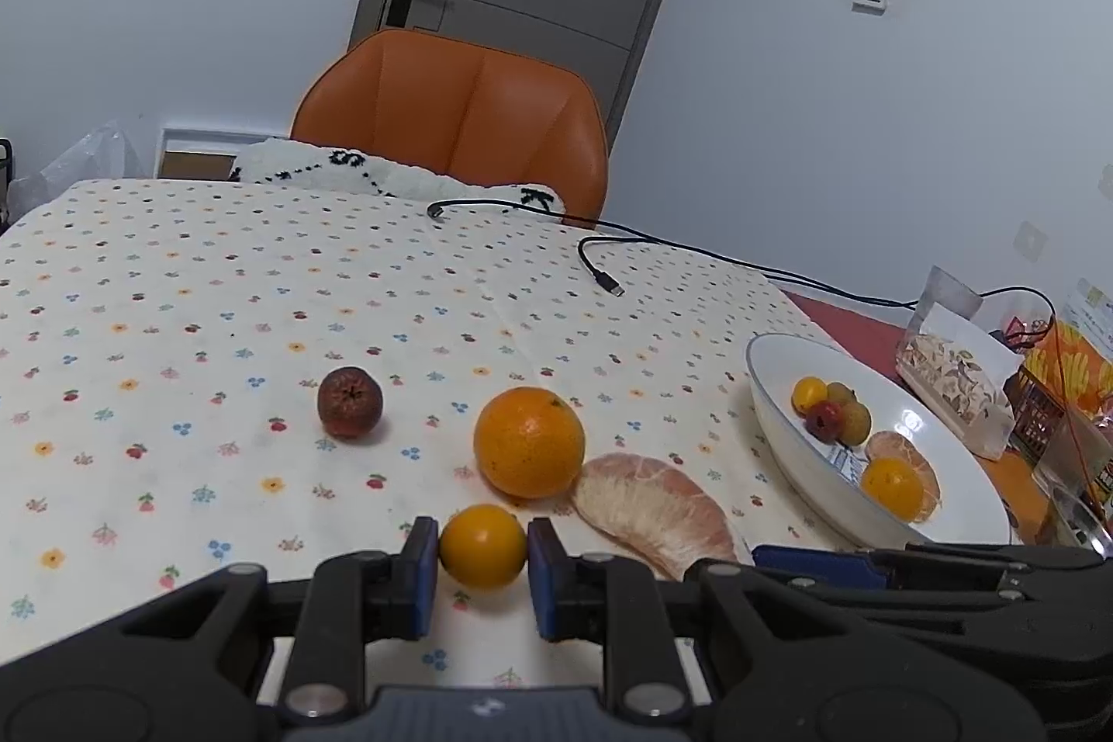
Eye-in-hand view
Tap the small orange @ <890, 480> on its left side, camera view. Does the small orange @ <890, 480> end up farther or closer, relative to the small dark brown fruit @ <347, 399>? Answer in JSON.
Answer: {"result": "farther"}
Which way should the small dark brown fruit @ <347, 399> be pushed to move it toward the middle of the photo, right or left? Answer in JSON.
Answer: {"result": "right"}
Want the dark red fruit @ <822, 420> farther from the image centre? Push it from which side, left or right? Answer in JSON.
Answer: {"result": "left"}
